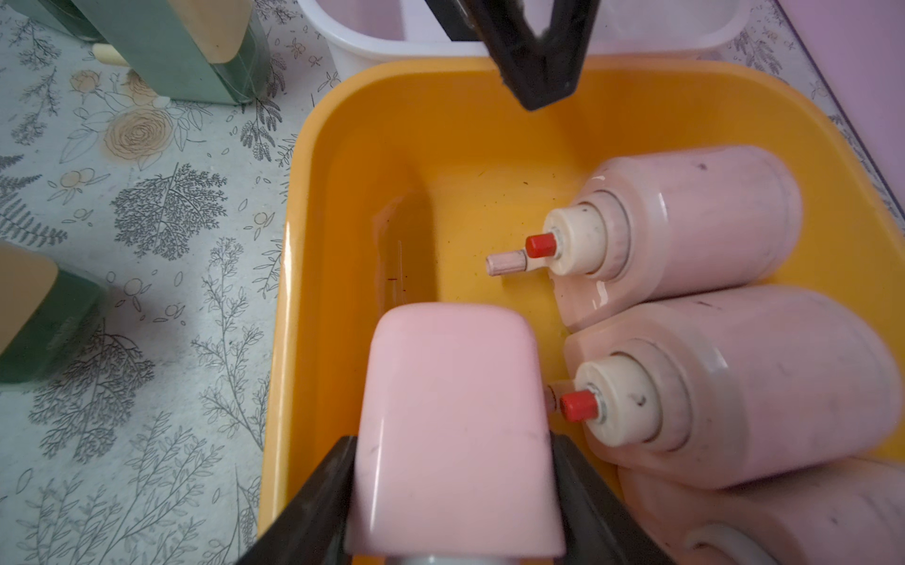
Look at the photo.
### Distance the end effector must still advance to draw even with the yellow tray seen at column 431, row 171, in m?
0.132m or so.

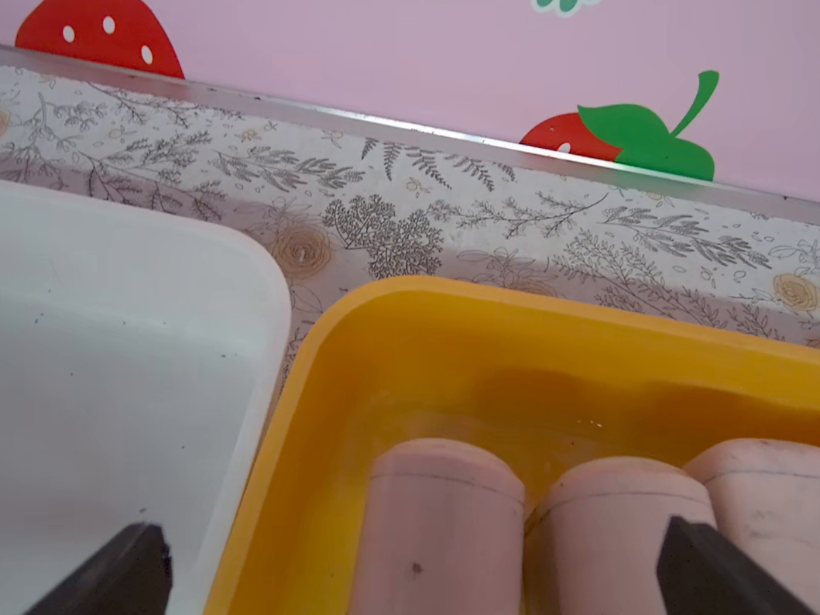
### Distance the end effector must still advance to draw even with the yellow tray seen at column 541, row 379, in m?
0.149m or so.

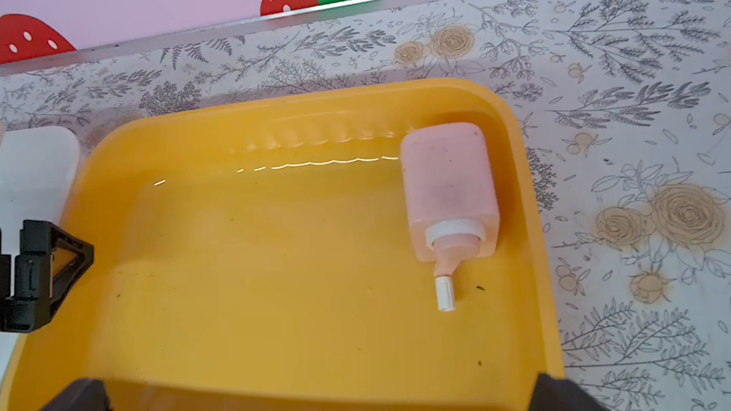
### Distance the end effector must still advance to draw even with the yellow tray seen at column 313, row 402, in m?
0.144m or so.

